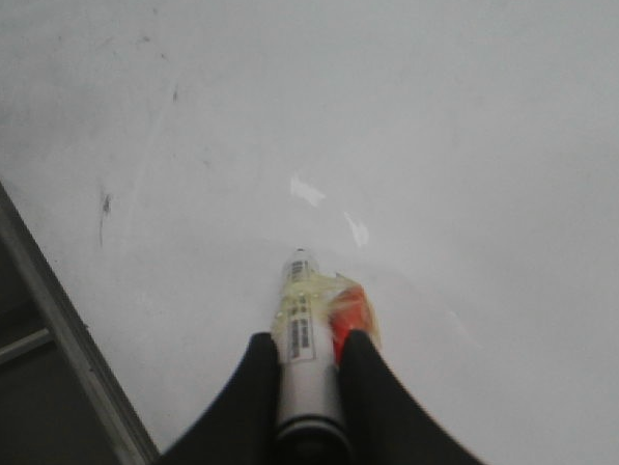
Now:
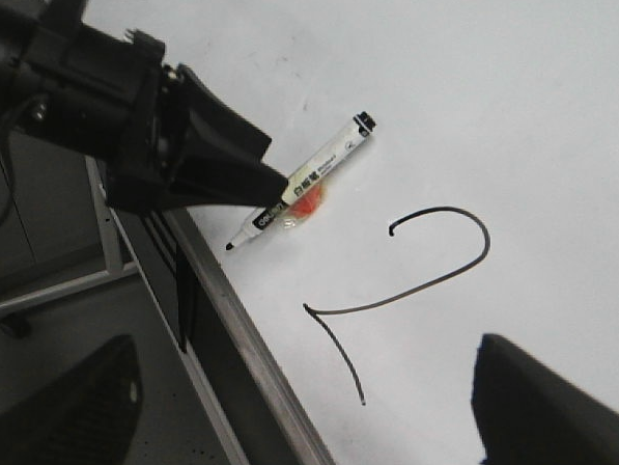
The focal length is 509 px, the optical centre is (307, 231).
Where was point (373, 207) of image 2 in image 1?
[274, 218]
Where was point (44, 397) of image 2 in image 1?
on the gripper
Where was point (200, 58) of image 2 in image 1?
[50, 58]
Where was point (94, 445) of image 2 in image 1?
on the gripper
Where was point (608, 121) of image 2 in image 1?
[584, 42]
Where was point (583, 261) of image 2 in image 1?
[582, 259]
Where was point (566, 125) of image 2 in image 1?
[523, 58]
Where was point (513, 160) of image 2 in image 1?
[455, 122]
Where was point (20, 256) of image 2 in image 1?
out of view
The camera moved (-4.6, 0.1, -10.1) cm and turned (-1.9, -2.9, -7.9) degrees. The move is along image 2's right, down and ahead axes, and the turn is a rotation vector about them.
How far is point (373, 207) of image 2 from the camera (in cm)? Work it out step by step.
Same point in image 1: (274, 218)
Lens distortion: small
Without the rotation = (274, 218) rotated by (1.9, 2.9, 7.9) degrees = (303, 199)
Disparity in x = 303 − 373 = -70 px
Pixels from centre = 303 − 307 = -4 px
Depth = (focal length × move right − pixels from centre × move ahead) / disparity = (509 × (-4.6) − (-4) × (-10.1)) / (-70) = (-2341.4 − 40.4) / (-70) = -2381.8 / (-70) = 34.0 cm
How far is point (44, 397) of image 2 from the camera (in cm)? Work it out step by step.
Same point in image 1: it moves with the camera, so can't triangulate
Depth ≈ 8.1 cm
